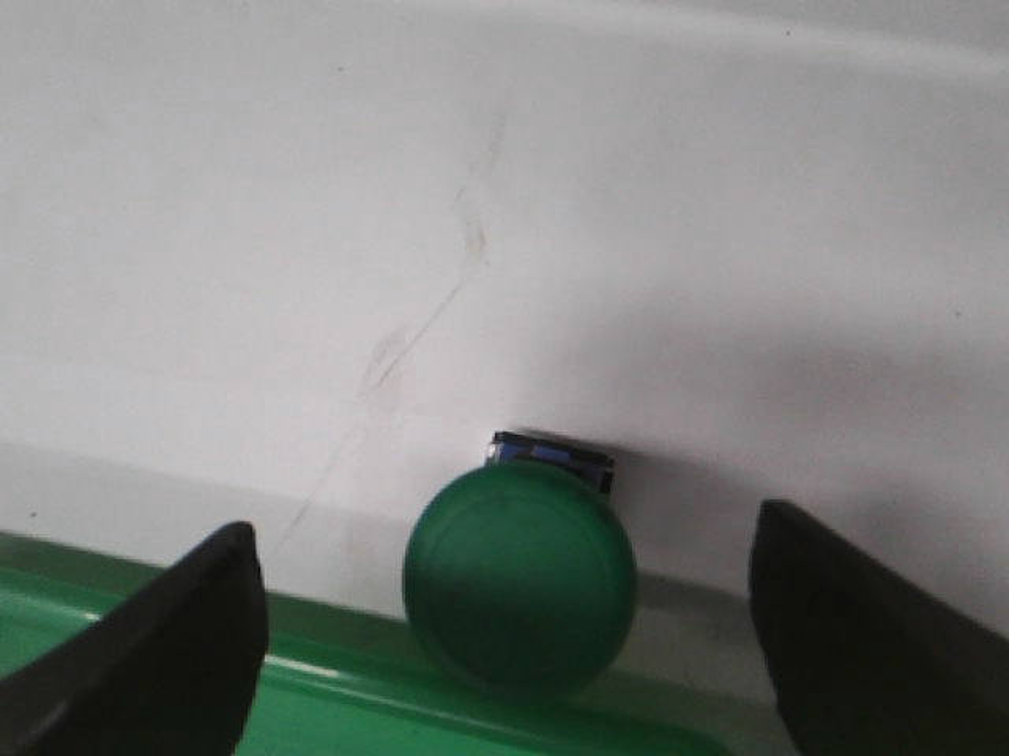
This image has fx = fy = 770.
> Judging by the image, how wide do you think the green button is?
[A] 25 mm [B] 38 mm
[B] 38 mm
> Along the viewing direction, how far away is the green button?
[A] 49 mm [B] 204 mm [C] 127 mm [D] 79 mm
[C] 127 mm
